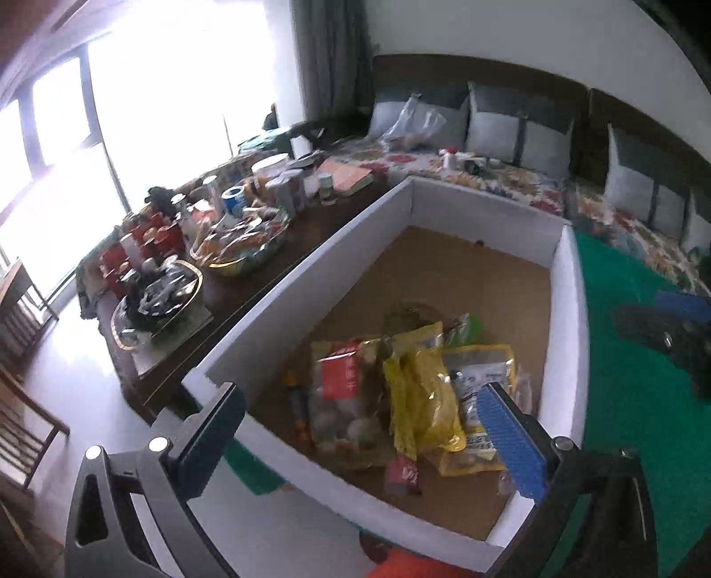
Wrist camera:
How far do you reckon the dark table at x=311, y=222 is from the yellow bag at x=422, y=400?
60.3 centimetres
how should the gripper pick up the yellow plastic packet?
gently, without tearing the plastic
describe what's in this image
A two-fingered gripper is over an open white-sided box holding a few packaged goods, with a cluttered wooden table, a bright window and a cushioned sofa behind it.
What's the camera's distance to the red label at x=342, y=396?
22.7 centimetres
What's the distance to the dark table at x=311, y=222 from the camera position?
73.0 centimetres
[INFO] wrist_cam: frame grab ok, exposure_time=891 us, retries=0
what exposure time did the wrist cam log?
891 us
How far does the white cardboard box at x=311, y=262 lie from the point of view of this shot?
30.5 centimetres
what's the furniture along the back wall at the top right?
a sofa with cushions
